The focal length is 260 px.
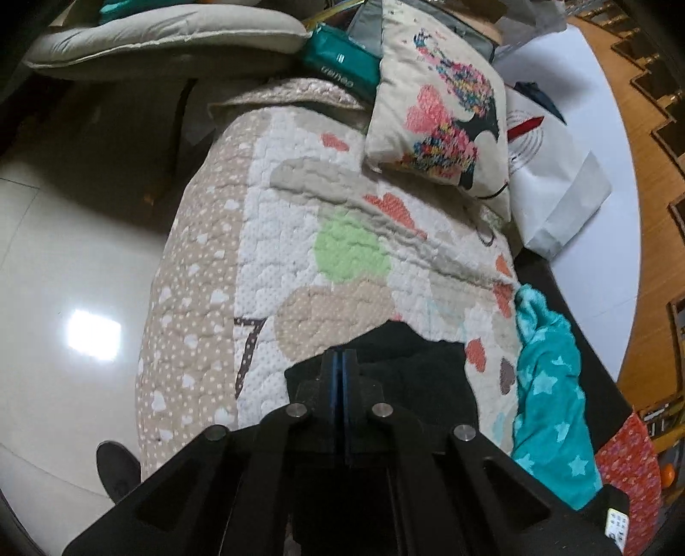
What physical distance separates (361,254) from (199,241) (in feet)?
0.536

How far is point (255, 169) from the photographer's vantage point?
0.246m

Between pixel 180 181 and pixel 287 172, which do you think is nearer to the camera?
pixel 287 172

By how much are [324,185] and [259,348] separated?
0.186 meters

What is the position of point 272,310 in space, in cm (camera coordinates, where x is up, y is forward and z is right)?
(-2.0, 20.0, -5.4)

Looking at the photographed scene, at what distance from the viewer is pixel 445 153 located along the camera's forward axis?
33.1 cm

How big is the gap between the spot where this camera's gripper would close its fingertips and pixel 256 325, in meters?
0.088

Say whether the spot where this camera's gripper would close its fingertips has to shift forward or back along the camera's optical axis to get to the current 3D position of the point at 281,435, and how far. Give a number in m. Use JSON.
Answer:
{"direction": "back", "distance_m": 0.068}

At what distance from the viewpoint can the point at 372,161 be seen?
1.045 ft

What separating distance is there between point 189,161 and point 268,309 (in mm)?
611

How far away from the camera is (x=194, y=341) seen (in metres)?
0.174

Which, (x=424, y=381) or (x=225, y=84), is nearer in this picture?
(x=424, y=381)

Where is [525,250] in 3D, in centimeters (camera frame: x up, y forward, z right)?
(10.3, 63.3, 54.6)

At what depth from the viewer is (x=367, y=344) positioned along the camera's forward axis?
220 millimetres

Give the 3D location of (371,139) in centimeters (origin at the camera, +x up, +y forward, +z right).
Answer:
(19.0, 30.3, 4.0)

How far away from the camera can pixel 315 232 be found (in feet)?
0.824

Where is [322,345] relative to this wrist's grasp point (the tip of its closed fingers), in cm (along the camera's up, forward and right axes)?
(-1.5, 8.0, -1.5)

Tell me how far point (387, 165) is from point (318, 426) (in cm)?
34.2

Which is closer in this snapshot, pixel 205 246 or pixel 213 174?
pixel 205 246

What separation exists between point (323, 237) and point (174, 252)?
0.479ft

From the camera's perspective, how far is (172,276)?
7.72 inches

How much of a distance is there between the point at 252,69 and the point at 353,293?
355 mm

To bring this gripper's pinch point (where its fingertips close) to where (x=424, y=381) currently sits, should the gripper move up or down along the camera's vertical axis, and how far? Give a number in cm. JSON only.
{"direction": "down", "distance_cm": 4.8}

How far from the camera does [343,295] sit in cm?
24.1

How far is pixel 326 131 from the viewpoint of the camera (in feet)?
1.091

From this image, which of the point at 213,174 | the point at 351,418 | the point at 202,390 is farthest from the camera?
the point at 213,174

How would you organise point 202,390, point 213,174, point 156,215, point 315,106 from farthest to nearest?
point 156,215, point 315,106, point 213,174, point 202,390
